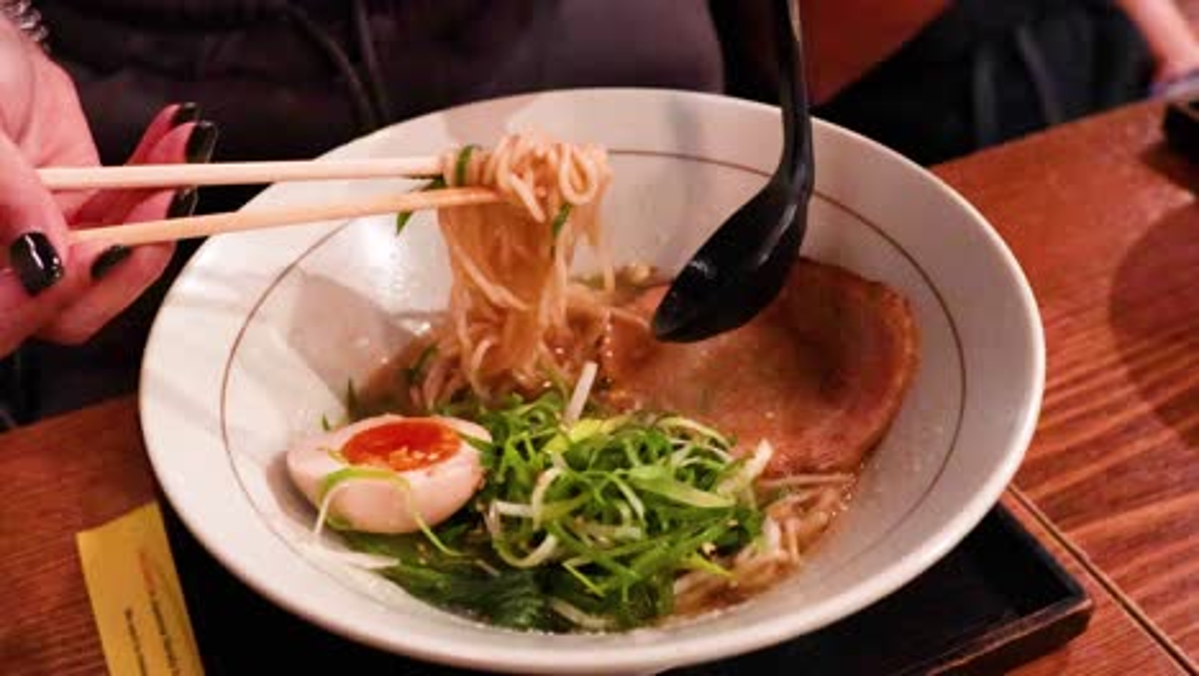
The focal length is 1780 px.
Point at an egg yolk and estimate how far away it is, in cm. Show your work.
Position in the image: (403, 444)
Edges: (342, 451), (459, 441)
Apparent size = √((459 − 342)² + (451 − 441)²) = 117 px
Physical size ≈ 3.3 cm
Distance from the camera = focal length × physical size / apparent size = 1780 × 3.3 / 117 = 50.2 cm
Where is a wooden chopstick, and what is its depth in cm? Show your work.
Position in the image: (283, 218)
Edges: (73, 239), (498, 198)
Apparent size = √((498 − 73)² + (239 − 198)²) = 427 px
Physical size ≈ 11.4 cm
Distance from the camera = focal length × physical size / apparent size = 1780 × 11.4 / 427 = 47.5 cm
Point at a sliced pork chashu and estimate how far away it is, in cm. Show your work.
Position in the image: (782, 370)
Edges: (608, 377), (915, 362)
Apparent size = √((915 − 608)² + (377 − 362)²) = 307 px
Physical size ≈ 9.3 cm
Distance from the camera = focal length × physical size / apparent size = 1780 × 9.3 / 307 = 53.9 cm
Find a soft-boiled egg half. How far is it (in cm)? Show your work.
Position in the image: (390, 472)
Edges: (293, 477), (477, 464)
Apparent size = √((477 − 293)² + (477 − 464)²) = 184 px
Physical size ≈ 5.1 cm
Distance from the camera = focal length × physical size / apparent size = 1780 × 5.1 / 184 = 49.3 cm
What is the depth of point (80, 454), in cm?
55.3
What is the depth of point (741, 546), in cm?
48.8
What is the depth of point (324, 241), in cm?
54.8
